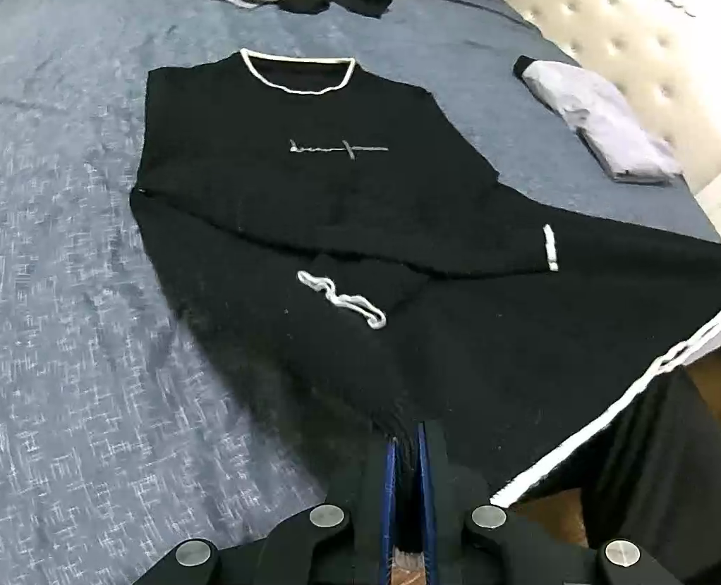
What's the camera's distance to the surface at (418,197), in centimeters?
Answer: Approx. 48.0 centimeters.
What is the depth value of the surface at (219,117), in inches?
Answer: Approx. 17.1 inches.
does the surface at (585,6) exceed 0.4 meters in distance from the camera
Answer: Yep.
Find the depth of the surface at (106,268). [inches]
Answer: Approx. 12.7 inches.
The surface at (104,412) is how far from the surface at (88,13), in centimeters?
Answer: Approx. 63.2 centimeters.
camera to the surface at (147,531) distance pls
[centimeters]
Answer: Approx. 22.1 centimeters.
